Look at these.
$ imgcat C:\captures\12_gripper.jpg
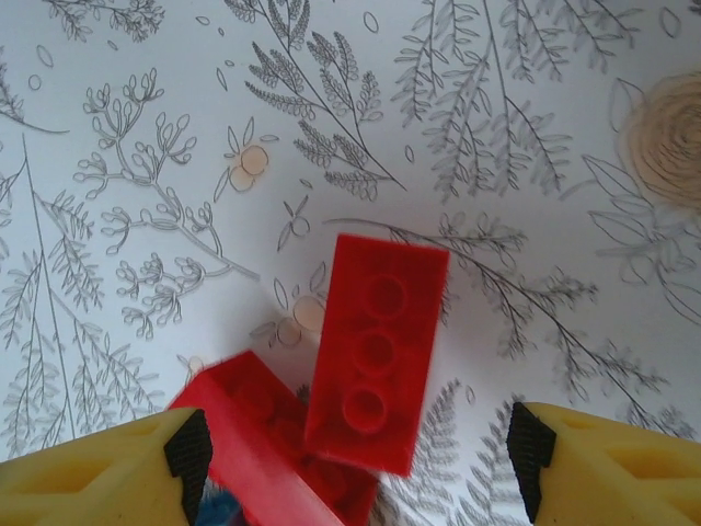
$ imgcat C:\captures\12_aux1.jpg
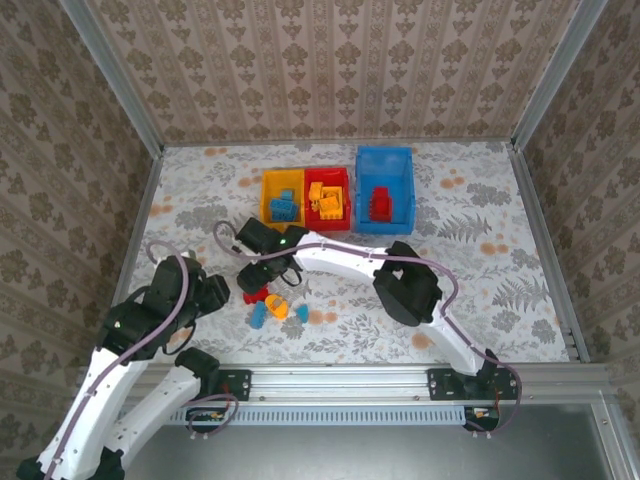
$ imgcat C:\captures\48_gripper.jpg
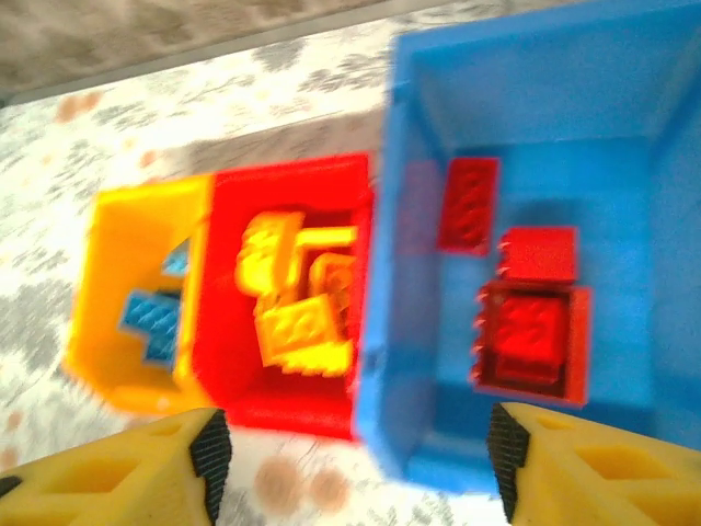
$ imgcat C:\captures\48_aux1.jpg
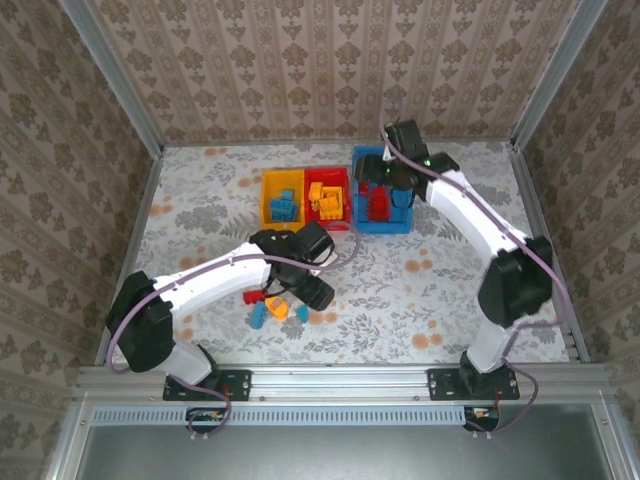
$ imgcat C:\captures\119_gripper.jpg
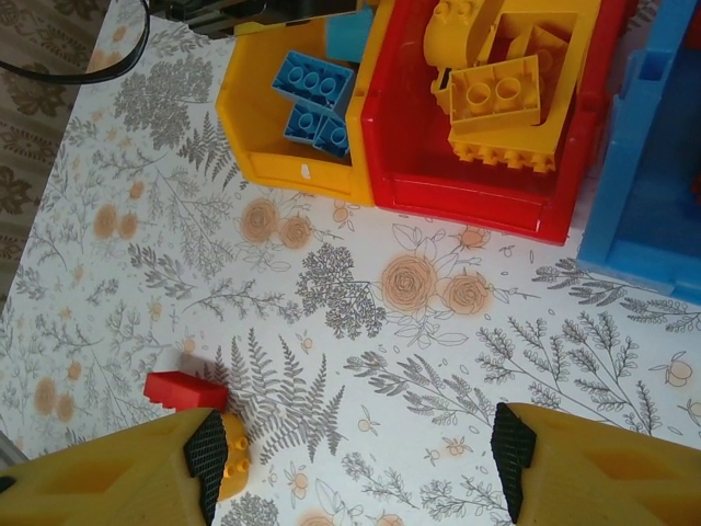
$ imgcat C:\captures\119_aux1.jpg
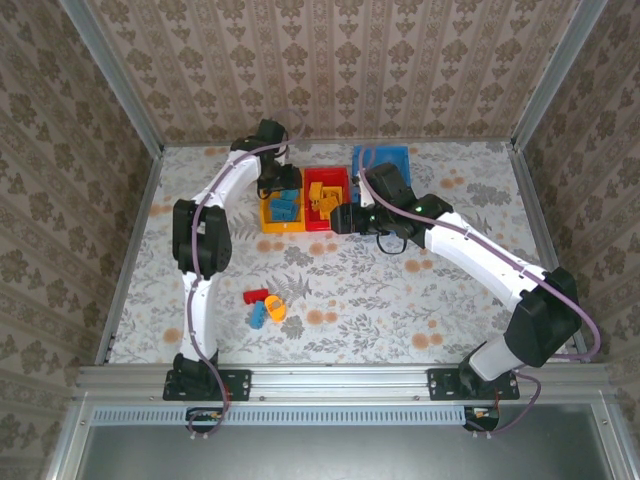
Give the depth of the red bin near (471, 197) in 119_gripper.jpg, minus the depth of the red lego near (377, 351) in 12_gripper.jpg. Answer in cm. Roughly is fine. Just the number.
13
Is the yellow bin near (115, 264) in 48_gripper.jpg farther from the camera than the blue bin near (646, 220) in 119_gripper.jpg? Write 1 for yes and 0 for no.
1
